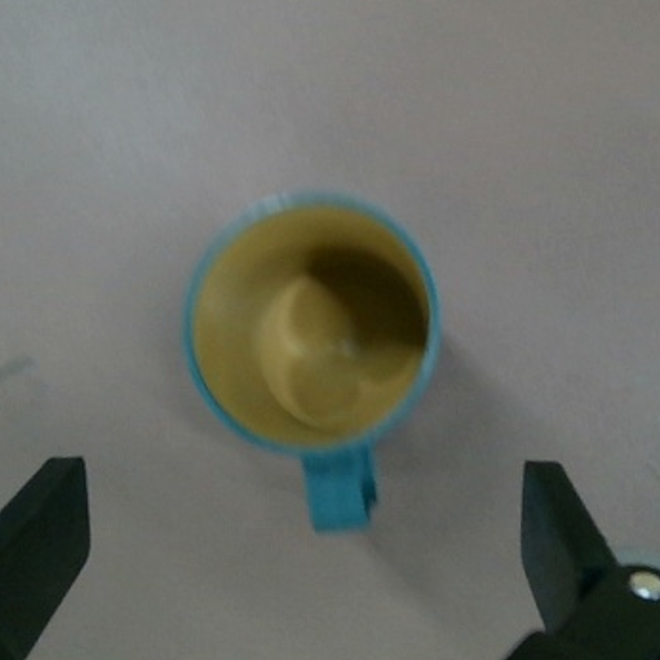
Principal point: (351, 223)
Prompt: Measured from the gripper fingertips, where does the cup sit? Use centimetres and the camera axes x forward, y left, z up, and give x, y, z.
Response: [16.6, 0.6, 2.7]

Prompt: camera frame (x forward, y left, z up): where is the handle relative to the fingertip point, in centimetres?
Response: [6.5, -0.6, -1.7]

